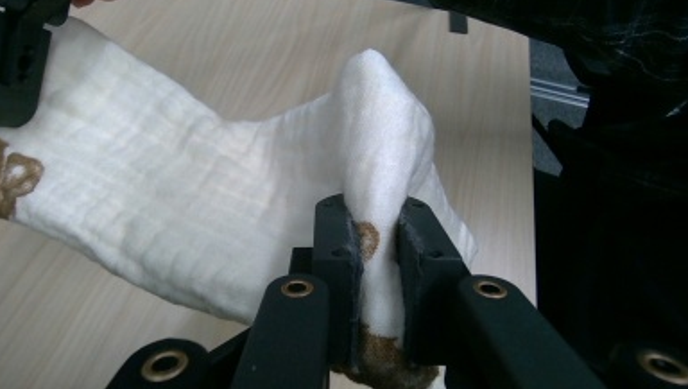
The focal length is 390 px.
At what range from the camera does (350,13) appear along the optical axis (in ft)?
1.520

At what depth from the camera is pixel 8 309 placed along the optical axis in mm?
258

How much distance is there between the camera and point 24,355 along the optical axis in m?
0.244

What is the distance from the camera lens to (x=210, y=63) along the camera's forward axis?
402mm

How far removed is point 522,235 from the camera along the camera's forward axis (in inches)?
12.76

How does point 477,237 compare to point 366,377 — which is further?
point 477,237

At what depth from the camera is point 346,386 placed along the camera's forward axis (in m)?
0.253

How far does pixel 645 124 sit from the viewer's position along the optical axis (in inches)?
16.67

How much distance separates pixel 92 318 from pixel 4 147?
173 mm

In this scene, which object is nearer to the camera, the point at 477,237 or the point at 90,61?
the point at 90,61

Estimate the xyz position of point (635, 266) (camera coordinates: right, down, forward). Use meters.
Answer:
(0.261, 0.064, 0.350)

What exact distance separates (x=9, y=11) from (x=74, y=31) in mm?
21

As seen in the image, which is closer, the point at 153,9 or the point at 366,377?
the point at 366,377

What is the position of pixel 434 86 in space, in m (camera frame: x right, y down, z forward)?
(0.094, -0.112, 0.408)

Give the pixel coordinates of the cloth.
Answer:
(224, 203)

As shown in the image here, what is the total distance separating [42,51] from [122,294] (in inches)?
7.43

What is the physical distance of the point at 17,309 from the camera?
0.259m

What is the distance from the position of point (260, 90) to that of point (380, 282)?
33.2cm
